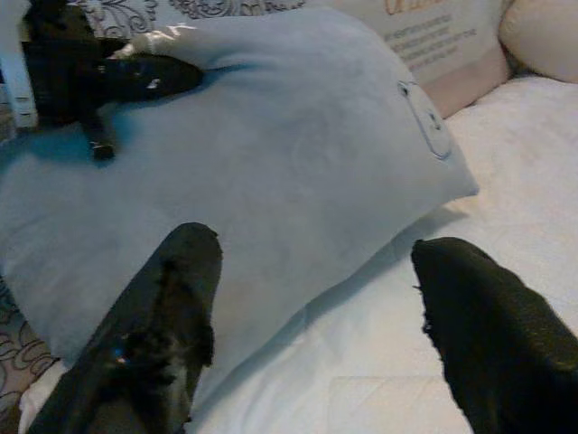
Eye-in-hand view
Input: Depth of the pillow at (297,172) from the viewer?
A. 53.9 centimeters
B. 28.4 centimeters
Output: B
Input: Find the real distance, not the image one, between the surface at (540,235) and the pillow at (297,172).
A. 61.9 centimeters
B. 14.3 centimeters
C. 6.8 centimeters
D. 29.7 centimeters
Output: D
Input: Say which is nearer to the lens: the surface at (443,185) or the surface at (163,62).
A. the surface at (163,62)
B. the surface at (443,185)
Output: A
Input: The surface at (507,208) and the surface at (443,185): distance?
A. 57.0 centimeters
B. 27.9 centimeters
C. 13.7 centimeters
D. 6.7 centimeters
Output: C
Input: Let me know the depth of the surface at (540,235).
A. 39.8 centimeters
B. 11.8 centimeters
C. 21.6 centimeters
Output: A
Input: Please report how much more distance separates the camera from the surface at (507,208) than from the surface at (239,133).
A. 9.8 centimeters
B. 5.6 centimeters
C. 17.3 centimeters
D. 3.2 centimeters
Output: C
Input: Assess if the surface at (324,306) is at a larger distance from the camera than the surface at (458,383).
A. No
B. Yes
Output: B
